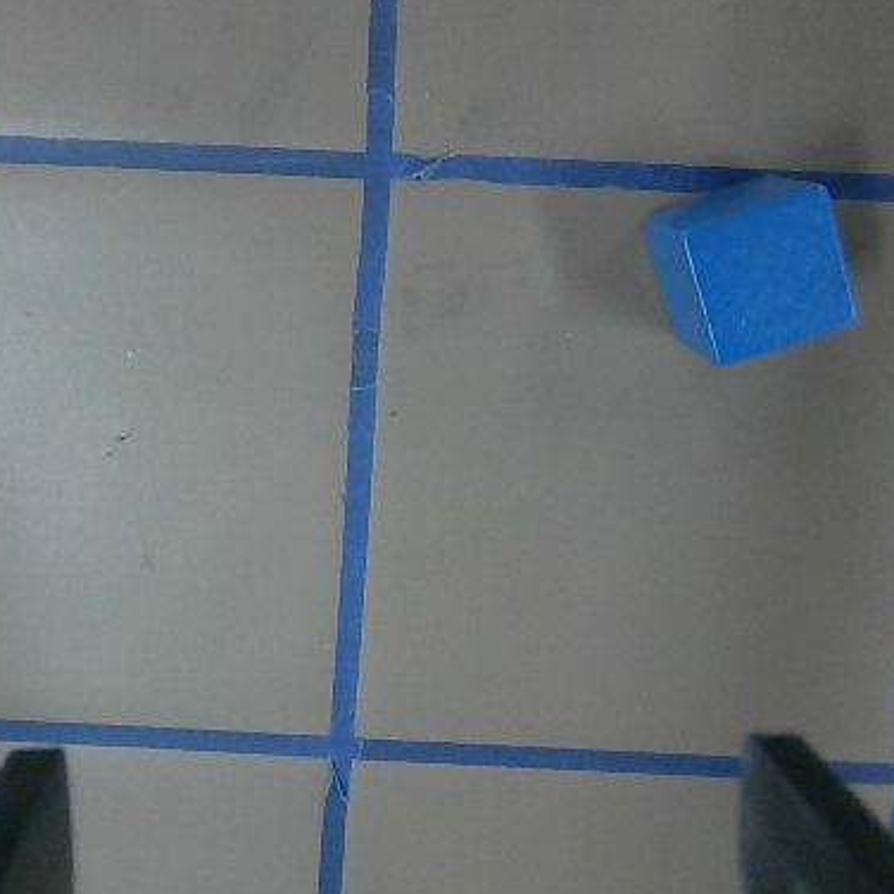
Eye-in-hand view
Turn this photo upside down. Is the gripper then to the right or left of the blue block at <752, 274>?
Right
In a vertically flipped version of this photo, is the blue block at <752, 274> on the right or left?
Right
